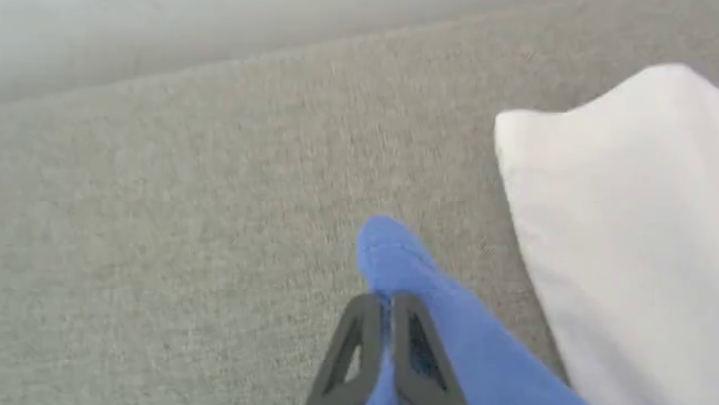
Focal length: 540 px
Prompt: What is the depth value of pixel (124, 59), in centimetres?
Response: 35.8 centimeters

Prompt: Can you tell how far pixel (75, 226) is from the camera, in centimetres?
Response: 21.3 centimeters

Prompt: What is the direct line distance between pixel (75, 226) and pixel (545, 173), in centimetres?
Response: 17.6 centimeters

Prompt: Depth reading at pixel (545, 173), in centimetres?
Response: 18.4 centimeters

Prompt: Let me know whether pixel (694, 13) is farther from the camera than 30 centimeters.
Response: no

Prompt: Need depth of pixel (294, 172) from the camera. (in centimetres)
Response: 20.5 centimeters

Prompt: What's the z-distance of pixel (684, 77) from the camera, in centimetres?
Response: 18.6 centimeters

